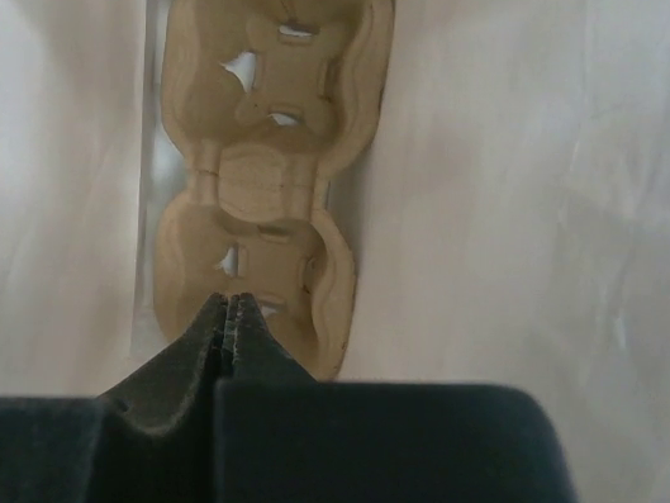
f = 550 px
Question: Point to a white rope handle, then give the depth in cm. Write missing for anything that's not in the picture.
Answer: missing

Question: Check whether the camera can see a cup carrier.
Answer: Yes.

